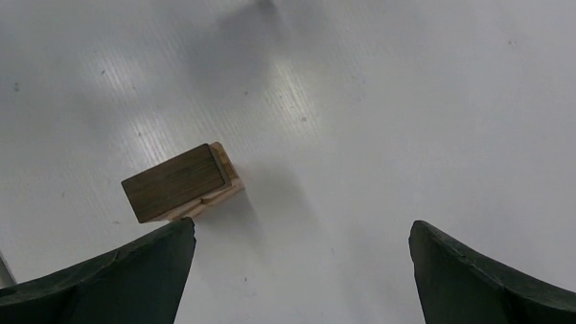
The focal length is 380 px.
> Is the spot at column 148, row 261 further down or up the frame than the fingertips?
down
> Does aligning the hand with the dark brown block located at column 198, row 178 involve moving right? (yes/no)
no
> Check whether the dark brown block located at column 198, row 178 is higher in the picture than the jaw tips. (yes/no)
yes
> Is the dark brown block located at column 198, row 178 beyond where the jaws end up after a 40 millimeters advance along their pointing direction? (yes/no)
yes
